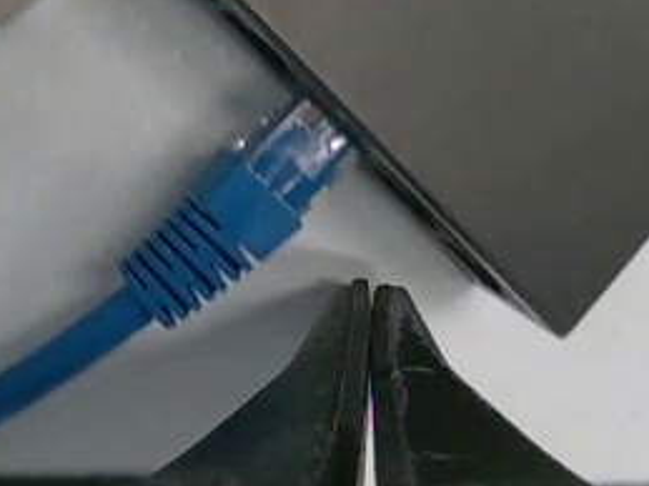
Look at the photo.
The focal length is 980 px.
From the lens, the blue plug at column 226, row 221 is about 13 centimetres away.
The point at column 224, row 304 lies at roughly 15 centimetres from the camera.
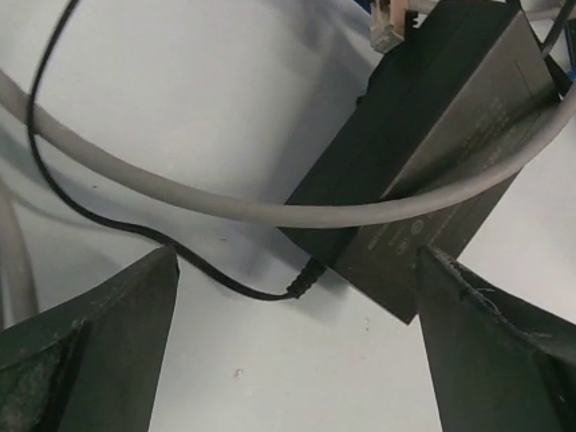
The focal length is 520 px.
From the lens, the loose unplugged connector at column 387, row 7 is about 18 centimetres away.
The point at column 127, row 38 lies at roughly 16 centimetres from the camera.
